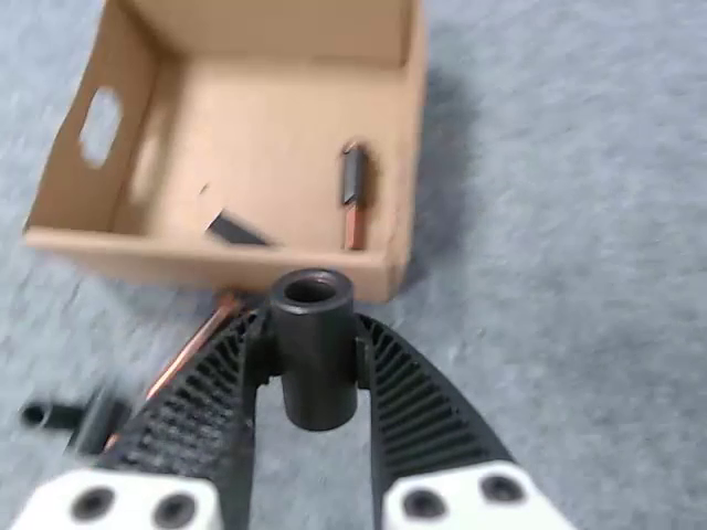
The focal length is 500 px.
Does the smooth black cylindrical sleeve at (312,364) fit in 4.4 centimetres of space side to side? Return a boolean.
True

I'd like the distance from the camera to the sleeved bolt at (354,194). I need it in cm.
29.0

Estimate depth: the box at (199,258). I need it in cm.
24.1

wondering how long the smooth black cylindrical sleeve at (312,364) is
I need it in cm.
4.3

